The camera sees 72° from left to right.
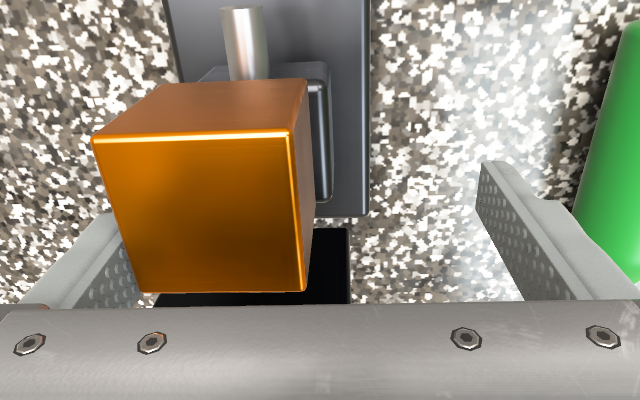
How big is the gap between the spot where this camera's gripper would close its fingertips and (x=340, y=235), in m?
0.040

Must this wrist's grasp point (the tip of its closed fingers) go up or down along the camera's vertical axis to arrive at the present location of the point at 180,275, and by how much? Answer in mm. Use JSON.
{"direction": "down", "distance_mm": 25}

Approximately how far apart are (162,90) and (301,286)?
0.247 ft

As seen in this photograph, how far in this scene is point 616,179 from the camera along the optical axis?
0.218 m

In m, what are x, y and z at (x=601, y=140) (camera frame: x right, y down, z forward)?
(0.143, -0.030, 0.222)

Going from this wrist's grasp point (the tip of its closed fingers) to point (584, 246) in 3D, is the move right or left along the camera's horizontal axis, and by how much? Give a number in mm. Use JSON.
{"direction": "right", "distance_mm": 63}

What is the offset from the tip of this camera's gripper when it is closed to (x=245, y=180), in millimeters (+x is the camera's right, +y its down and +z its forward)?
(-21, -1, -55)

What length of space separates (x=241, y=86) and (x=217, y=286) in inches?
2.43

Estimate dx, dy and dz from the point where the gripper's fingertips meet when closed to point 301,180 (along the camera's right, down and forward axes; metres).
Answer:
(-0.007, -0.002, -0.045)

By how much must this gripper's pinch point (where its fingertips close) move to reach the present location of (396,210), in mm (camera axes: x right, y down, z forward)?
(46, 10, 114)

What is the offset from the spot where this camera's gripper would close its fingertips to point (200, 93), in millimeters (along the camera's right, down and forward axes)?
(-38, -29, -31)

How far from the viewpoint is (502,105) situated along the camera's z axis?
0.242m

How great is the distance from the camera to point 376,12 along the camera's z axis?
0.728ft

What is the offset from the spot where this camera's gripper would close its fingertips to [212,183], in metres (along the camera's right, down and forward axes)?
(-0.029, -0.001, -0.055)

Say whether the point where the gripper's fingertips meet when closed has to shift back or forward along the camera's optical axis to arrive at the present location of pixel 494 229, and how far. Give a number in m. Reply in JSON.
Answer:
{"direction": "back", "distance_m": 0.020}

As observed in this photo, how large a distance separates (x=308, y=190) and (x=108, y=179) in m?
0.057

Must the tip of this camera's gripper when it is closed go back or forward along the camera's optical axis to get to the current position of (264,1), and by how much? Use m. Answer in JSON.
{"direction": "forward", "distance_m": 0.041}

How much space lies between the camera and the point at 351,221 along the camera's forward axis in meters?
0.284

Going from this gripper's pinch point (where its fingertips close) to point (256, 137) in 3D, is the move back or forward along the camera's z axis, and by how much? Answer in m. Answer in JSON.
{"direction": "back", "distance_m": 0.061}

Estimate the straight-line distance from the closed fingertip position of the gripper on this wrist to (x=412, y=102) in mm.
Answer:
107
